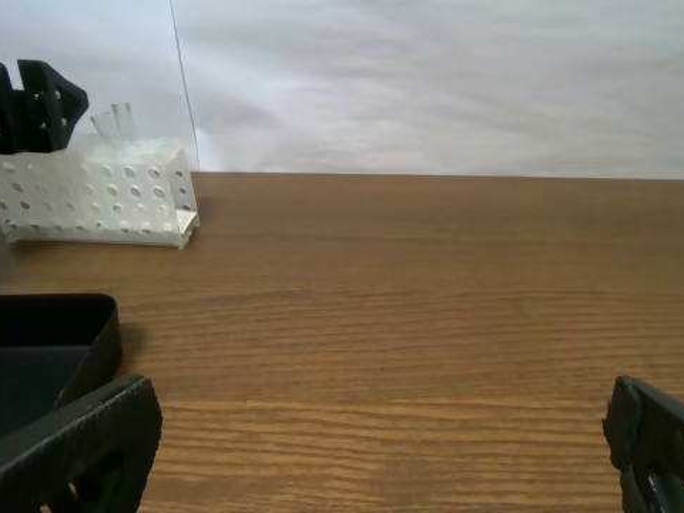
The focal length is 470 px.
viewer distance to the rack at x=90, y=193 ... 45.7 centimeters
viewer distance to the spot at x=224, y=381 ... 33.2 centimeters
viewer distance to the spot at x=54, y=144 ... 39.5 centimeters
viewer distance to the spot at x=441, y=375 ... 33.1 centimeters
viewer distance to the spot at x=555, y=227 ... 51.1 centimeters
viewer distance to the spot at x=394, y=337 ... 36.6 centimeters
